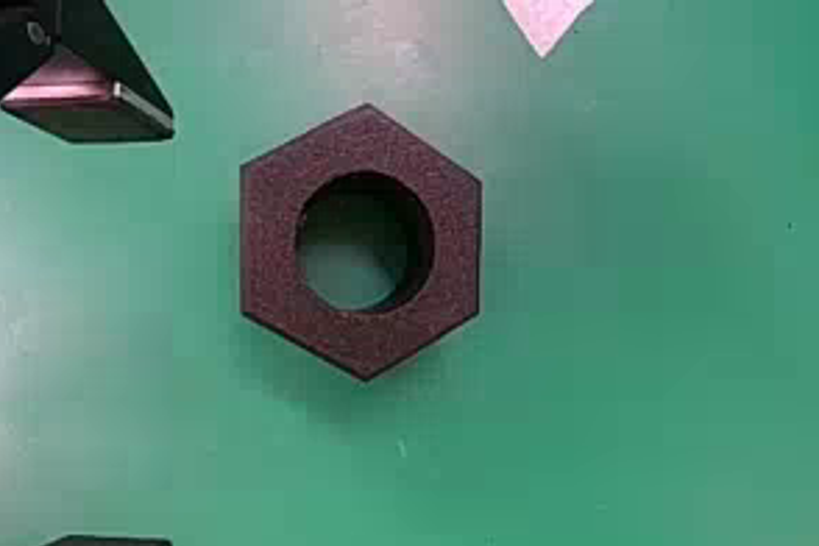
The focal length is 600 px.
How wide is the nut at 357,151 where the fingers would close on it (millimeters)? Close to 84 millimeters.
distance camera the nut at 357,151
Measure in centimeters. That's 21.1 centimeters.
